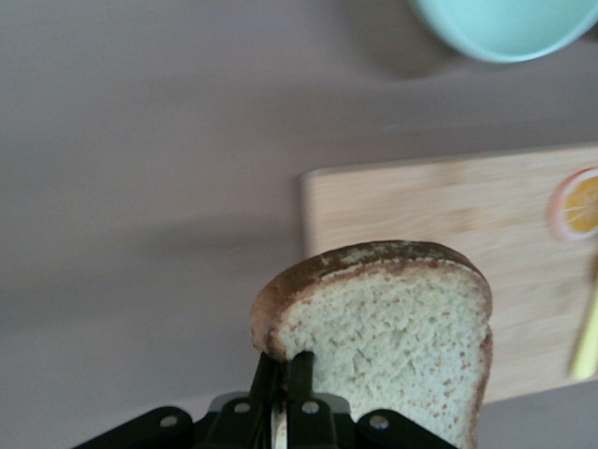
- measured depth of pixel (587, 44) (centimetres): 27
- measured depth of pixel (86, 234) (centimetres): 27
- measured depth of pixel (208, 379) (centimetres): 33
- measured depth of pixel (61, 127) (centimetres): 25
